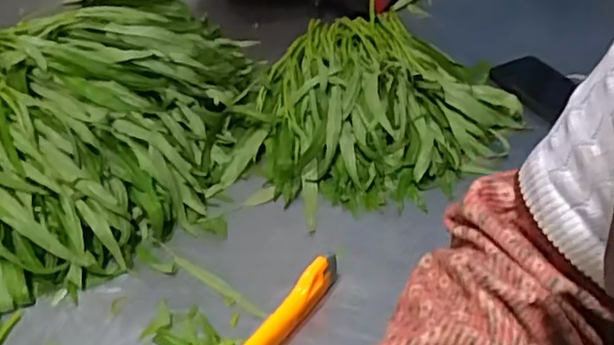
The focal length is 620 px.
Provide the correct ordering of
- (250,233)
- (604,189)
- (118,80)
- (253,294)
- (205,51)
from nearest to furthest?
(604,189) → (253,294) → (250,233) → (118,80) → (205,51)

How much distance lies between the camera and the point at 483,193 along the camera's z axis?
34.4cm

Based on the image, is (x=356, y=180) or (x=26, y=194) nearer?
(x=26, y=194)

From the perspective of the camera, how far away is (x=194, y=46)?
0.750m

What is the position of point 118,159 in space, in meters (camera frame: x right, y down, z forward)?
(-0.190, -0.013, 0.623)

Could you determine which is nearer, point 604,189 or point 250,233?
point 604,189

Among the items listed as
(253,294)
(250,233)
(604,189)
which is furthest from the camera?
(250,233)

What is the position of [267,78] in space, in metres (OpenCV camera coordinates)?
(-0.051, -0.120, 0.788)

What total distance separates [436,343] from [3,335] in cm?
40.4

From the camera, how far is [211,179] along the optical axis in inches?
26.76

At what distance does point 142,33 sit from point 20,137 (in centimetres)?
18.5

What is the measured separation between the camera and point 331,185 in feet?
2.187

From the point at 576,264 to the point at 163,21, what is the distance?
58.2 cm

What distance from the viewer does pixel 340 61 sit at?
803mm

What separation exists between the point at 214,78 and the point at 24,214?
27.7 cm

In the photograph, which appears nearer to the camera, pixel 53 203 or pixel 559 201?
pixel 559 201

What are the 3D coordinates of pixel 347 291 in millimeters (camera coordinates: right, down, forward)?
(37, 109, 563)

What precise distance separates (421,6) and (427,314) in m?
0.750

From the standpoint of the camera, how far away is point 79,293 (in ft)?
1.848

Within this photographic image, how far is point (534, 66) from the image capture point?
84.6 centimetres

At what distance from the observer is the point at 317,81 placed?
2.396 feet

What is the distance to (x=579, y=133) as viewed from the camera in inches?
11.17

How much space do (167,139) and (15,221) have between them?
182mm
